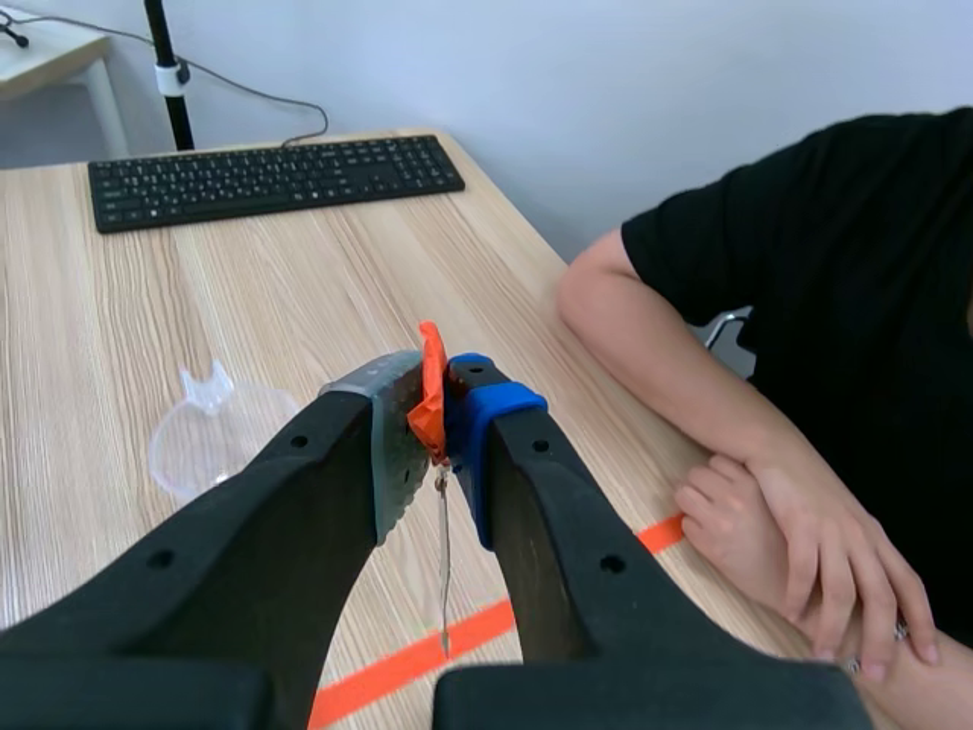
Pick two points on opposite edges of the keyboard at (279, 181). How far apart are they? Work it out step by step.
True size ≈ 41.2 cm
Opposite edges: (92, 198), (454, 166)
Size in pixels = √((454 - 92)² + (198 - 166)²) = 363 px
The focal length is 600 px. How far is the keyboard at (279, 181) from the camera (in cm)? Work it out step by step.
Depth = focal length · true size / size in pixels = 600 · 41.2 / 363 = 68.1 cm
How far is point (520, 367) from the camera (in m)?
0.58
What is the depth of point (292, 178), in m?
0.70
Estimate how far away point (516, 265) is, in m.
0.68
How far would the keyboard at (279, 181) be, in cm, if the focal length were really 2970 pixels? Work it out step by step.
Depth = focal length · true size / size in pixels = 2970 · 41.2 / 363 = 337.1 cm
